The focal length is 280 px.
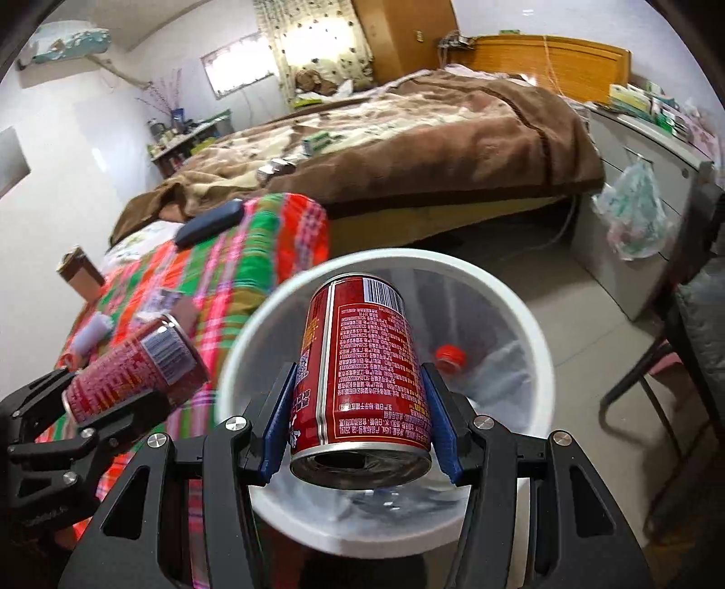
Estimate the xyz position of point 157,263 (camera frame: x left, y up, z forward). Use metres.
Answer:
(0.357, 0.068, 0.410)

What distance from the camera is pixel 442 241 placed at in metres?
0.978

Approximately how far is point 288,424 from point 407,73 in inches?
83.80

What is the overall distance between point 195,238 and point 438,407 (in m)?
0.451

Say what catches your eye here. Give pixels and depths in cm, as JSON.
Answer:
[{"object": "white bin", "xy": [521, 317], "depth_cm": 17.2}]

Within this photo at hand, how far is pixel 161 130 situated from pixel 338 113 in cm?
190.5

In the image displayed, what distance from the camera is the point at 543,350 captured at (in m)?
0.150

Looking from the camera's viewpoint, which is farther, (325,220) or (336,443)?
(325,220)

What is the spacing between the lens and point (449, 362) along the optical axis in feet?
0.763

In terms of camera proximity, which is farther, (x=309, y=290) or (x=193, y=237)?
(x=193, y=237)

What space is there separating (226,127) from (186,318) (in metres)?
2.498

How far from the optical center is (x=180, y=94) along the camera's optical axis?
66.44 inches

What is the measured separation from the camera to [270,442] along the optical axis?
72 millimetres

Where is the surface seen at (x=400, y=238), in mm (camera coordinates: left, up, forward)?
(-114, 157, 681)

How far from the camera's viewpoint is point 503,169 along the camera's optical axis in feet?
1.849

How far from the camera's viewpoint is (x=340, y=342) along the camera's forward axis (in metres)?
0.097

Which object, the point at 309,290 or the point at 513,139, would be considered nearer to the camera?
the point at 309,290

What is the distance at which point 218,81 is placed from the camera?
1.751 m
